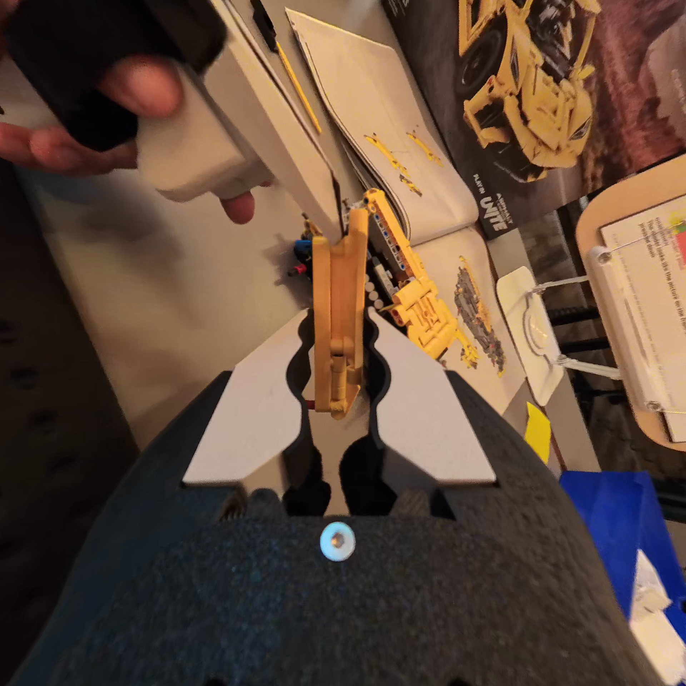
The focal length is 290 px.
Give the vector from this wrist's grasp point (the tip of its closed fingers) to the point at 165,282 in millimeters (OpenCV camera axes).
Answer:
(-112, -24, 32)

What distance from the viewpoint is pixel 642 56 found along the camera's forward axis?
0.983ft

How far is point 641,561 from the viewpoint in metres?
0.361

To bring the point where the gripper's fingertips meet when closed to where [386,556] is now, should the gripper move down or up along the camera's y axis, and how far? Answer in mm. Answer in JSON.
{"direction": "down", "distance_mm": 51}

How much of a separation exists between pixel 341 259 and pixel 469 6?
1.546 feet

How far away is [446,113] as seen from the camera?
16.65 inches

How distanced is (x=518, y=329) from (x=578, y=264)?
3.577m

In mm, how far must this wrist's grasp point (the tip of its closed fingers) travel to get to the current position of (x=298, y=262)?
116

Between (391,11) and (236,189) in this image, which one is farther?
(391,11)

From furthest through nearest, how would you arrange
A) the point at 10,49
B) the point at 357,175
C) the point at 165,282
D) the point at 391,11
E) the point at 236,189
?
the point at 391,11, the point at 357,175, the point at 165,282, the point at 236,189, the point at 10,49

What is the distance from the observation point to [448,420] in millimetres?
77

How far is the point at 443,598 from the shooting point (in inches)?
1.70

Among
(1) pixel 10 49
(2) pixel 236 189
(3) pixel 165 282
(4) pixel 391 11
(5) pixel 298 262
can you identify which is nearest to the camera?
(1) pixel 10 49

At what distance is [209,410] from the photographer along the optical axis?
0.264ft

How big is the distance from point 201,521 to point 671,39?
538mm

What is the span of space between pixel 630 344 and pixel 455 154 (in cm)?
35.1

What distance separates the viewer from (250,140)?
0.308 feet

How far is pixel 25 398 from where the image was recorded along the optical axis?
0.124 metres

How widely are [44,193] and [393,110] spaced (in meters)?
0.383

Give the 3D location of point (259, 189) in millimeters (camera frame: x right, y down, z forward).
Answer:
(-69, -127, 238)

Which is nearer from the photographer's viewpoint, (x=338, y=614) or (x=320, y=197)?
(x=338, y=614)

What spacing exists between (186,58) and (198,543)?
12.0 cm

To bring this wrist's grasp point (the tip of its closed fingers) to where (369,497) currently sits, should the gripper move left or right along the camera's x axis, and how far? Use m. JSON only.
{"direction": "right", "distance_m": 0.022}

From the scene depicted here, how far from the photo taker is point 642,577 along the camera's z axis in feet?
1.143

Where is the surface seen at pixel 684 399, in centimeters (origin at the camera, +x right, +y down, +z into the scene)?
(41.2, 6.9, 34.7)

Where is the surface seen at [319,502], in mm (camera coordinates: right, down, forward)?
(-18, 120, 217)

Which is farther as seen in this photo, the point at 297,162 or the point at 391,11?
the point at 391,11
